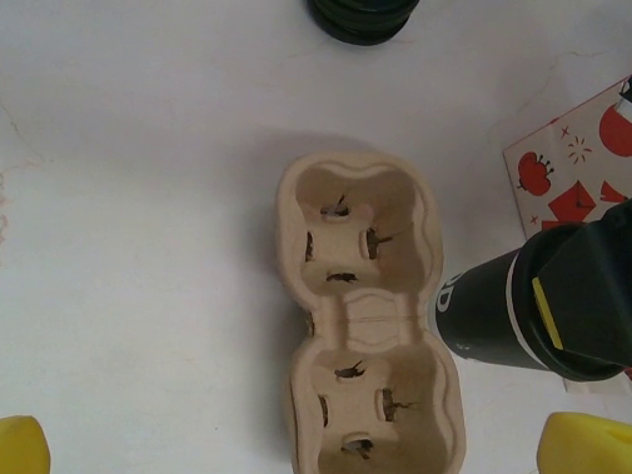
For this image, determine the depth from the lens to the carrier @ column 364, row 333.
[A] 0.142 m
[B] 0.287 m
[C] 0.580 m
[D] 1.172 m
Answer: B
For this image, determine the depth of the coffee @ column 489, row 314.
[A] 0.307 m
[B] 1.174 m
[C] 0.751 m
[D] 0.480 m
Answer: A
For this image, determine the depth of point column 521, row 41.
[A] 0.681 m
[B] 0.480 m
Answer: B
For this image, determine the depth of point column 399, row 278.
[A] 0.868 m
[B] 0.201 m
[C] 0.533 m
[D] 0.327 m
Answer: D
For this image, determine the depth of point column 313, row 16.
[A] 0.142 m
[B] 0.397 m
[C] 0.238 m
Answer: B
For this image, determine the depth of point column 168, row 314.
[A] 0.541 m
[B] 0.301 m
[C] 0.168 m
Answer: B
